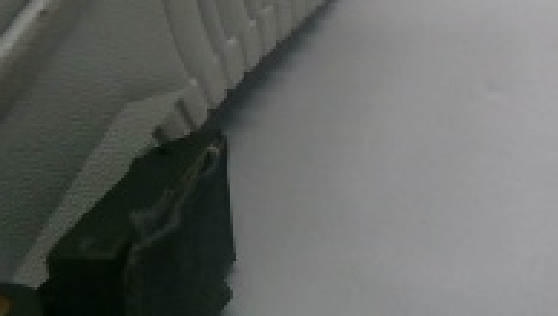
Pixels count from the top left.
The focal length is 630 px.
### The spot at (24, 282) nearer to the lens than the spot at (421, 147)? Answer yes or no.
yes

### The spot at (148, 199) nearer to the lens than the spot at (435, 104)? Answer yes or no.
yes

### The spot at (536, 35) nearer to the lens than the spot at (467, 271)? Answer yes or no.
no

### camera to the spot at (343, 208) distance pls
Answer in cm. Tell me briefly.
Estimated at 11.1 cm.

